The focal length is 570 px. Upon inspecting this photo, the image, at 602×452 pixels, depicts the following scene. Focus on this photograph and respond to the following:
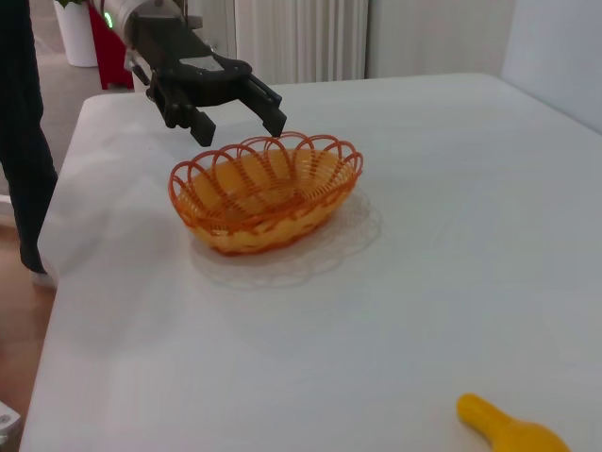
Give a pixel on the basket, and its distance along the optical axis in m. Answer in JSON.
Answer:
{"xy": [268, 202], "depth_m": 0.495}

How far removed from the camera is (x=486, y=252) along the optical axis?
429mm

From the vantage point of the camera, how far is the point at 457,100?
74.5cm

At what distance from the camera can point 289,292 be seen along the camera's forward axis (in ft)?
1.26

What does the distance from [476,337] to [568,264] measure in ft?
0.39

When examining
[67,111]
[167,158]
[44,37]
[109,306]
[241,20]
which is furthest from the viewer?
[44,37]

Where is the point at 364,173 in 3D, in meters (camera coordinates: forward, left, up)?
(0.552, -0.062, 0.051)

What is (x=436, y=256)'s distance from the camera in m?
0.42

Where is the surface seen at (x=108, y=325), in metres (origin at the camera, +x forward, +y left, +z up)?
(0.359, 0.119, -0.062)

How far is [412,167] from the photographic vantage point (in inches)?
22.18

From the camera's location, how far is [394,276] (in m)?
0.40

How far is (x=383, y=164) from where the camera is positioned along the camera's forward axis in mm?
570

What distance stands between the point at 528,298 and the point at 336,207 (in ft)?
0.52

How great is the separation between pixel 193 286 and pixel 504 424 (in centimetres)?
21.6

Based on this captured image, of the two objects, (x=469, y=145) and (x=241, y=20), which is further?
(x=241, y=20)

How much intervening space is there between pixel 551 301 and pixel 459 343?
8.2cm

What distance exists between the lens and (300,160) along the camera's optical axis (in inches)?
20.15

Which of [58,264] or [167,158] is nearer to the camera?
[58,264]
